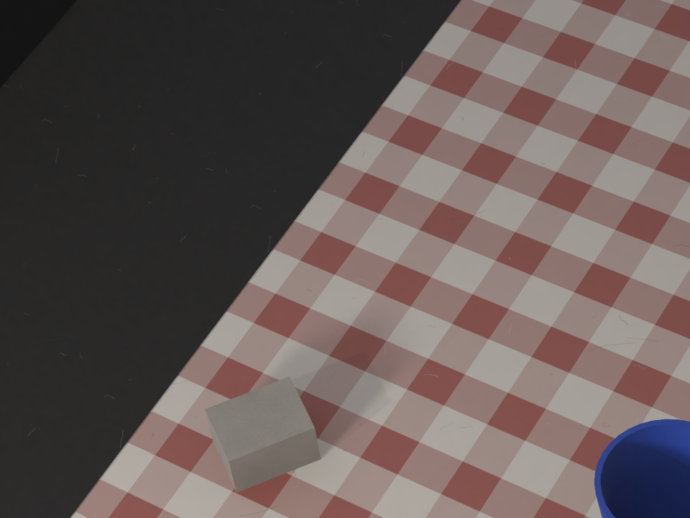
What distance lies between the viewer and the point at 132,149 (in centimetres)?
265.0

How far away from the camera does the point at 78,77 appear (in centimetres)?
272.6

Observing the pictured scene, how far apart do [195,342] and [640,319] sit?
119.7cm

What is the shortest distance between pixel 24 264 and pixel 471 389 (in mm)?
1326

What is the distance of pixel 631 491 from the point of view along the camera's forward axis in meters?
1.20

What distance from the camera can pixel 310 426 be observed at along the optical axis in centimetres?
126.3

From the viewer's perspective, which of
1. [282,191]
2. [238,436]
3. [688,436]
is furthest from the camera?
[282,191]

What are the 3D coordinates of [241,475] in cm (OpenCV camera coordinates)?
(-5.5, 11.5, 126.8)

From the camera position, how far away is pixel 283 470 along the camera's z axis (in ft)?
4.20

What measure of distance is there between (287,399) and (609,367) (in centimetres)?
17.8

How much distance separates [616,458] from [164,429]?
0.874 ft

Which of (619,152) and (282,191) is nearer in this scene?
(619,152)

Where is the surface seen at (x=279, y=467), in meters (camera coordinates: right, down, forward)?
(-0.035, 0.111, 1.276)

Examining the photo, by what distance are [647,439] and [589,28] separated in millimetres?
363

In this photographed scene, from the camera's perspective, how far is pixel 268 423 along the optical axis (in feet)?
4.16

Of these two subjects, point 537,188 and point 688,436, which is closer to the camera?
point 688,436

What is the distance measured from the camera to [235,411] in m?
1.27

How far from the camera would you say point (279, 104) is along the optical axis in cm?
267.0

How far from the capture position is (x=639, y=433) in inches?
46.33

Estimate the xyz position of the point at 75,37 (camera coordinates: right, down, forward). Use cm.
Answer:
(-31.2, -25.6, 276.7)

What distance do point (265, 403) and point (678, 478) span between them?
0.736 ft

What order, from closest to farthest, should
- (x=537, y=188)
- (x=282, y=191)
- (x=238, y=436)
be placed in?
(x=238, y=436), (x=537, y=188), (x=282, y=191)
